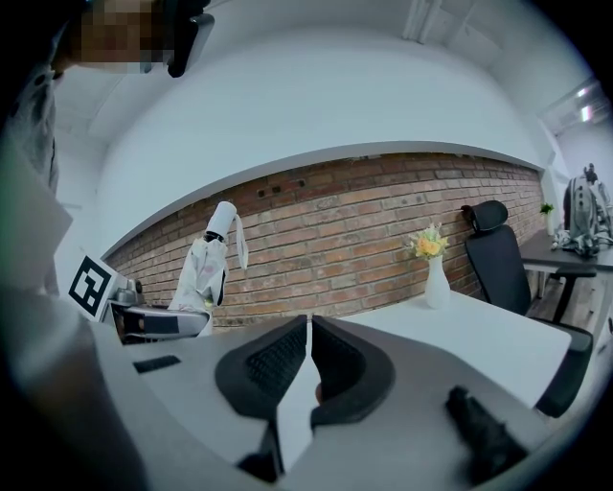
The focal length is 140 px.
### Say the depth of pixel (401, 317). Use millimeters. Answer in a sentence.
From the look of it, pixel (401, 317) is 463 mm from the camera.

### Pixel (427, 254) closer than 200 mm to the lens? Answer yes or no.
No

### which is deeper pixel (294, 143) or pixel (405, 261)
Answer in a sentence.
As for pixel (294, 143) and pixel (405, 261), the farther away is pixel (405, 261).

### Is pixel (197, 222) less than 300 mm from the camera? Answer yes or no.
No

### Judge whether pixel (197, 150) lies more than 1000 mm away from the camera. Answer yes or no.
No

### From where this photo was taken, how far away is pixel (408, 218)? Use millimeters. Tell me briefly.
Measured from the camera, pixel (408, 218) is 582 mm away.

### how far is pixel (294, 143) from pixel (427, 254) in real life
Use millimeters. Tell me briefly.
Going straight from pixel (427, 254) to pixel (294, 143) covers 634 mm.

